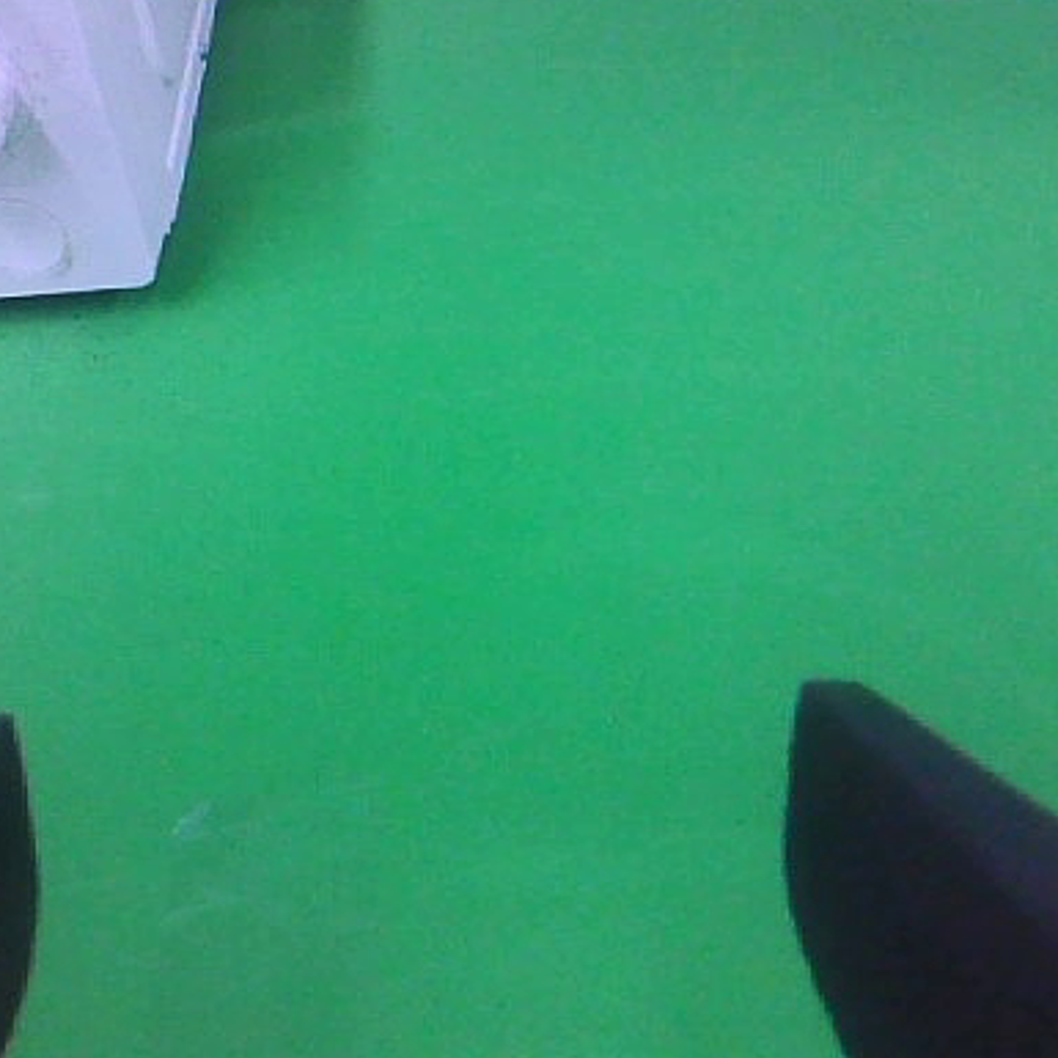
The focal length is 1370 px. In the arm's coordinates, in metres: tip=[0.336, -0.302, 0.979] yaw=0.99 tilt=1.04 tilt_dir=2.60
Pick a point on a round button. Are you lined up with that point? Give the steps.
Round button: at (15, 237)
Spot straight below the gripper: below the image
Error right in the image ≈ -0.143 m
Error up in the image ≈ 0.329 m
Image right, in the arm's axes = (cos(yaw), sin(yaw)) = (cos(0.99), sin(0.99)) = (0.549, 0.836)
Image up, in the arm's axes = (-sin(yaw), cos(yaw)) = (-0.836, 0.549)
Move = error right * image right + error up * image up = -0.143 * (0.549, 0.836) + 0.329 * (-0.836, 0.549) = (-0.354, 0.061) m
Target = tip + move = (0.336, -0.302) + (-0.354, 0.061) = (-0.018, -0.241) m
Distance to move = sqrt((-0.354)^2 + 0.061^2) = 0.359 m
Lined up (within 0.02 m)? 0.359 >= 0.02, so no
